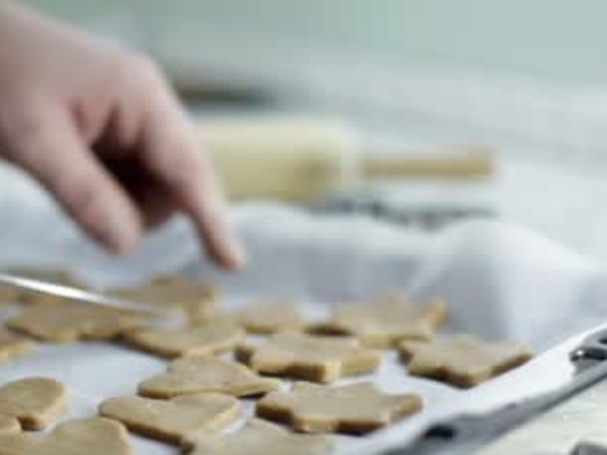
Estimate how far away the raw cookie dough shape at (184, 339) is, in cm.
106.7
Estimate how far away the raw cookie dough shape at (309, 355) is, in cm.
103.0
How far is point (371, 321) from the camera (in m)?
1.087
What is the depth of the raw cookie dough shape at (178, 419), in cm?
95.3
